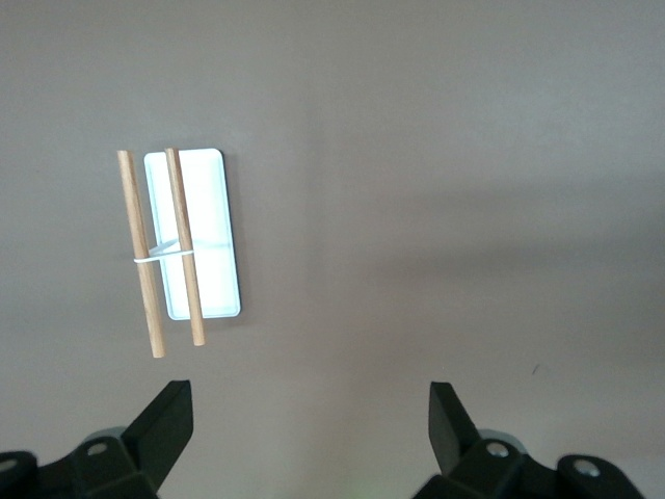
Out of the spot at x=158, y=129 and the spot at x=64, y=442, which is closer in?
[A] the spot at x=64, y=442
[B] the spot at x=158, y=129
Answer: B
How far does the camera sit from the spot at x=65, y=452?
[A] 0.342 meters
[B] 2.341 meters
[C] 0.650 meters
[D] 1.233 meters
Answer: C
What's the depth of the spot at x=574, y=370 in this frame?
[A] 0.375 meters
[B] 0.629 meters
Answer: B
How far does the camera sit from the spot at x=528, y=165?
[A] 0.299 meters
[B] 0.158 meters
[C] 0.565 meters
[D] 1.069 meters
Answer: C
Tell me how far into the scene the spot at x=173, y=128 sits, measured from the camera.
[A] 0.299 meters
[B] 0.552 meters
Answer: B
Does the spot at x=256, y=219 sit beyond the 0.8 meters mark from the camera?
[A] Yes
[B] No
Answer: B
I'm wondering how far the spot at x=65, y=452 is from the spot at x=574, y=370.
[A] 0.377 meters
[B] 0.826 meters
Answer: B
